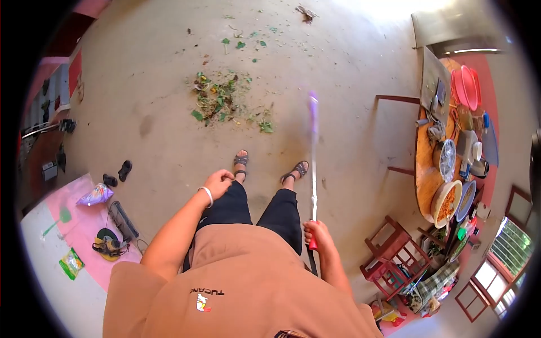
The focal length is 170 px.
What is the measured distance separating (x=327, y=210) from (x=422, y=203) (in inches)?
31.15

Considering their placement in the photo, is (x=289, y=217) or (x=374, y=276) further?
(x=374, y=276)

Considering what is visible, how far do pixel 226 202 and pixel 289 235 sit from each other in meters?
0.301

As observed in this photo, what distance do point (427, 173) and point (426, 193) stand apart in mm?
120

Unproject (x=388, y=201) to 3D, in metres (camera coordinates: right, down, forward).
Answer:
(1.050, 0.276, 1.432)

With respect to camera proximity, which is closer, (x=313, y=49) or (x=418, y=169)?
(x=418, y=169)

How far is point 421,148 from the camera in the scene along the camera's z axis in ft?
2.002

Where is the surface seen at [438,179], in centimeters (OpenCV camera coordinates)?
(93.0, 3.6, 69.5)

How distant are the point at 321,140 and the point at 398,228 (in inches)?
43.44

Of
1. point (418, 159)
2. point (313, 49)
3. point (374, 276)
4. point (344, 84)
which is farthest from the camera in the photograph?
point (374, 276)

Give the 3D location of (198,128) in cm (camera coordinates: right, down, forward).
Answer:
(-58.2, -32.2, 110.8)

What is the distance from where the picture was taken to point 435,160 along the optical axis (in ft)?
2.013

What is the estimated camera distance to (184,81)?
976 millimetres

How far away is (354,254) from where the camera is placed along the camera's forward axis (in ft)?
5.110

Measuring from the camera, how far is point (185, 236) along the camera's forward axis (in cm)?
32.8

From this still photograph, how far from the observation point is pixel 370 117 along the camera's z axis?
3.923 ft

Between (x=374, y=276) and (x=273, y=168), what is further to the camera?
(x=374, y=276)

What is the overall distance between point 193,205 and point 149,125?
116.5 cm

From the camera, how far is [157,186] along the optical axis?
1.223 meters

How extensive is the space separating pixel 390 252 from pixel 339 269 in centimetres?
136.6

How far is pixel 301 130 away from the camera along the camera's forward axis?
3.851ft

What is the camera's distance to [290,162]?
1.239 metres

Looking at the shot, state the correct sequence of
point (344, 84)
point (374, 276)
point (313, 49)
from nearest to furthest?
point (313, 49)
point (344, 84)
point (374, 276)
